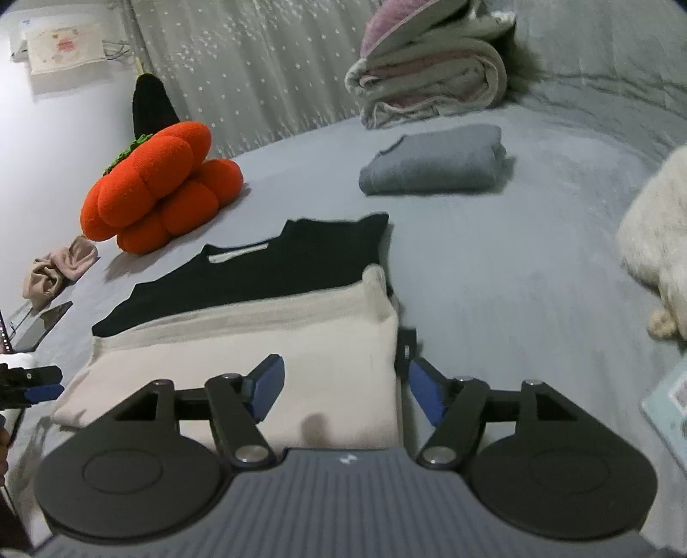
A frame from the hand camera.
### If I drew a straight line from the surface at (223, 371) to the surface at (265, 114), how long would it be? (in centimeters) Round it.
253 centimeters

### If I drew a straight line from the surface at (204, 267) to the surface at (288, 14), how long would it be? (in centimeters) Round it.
243 centimeters

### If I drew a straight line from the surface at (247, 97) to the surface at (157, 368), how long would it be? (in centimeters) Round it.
256 centimeters

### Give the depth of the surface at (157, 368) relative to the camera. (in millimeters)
262 millimeters

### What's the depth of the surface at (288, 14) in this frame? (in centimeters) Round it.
173 centimeters

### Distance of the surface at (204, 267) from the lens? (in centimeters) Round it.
40 centimeters

